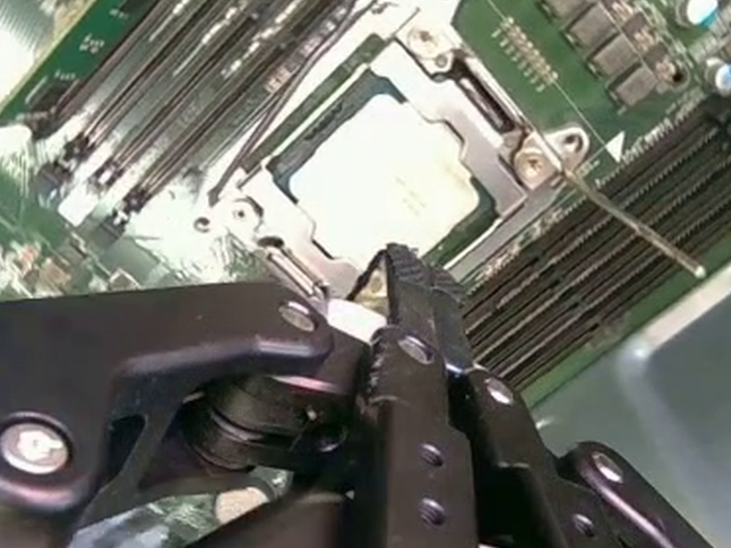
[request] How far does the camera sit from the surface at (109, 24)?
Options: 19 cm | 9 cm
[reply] 19 cm
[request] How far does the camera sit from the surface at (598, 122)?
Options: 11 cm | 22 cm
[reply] 22 cm
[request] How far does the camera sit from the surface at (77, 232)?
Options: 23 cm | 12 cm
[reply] 23 cm
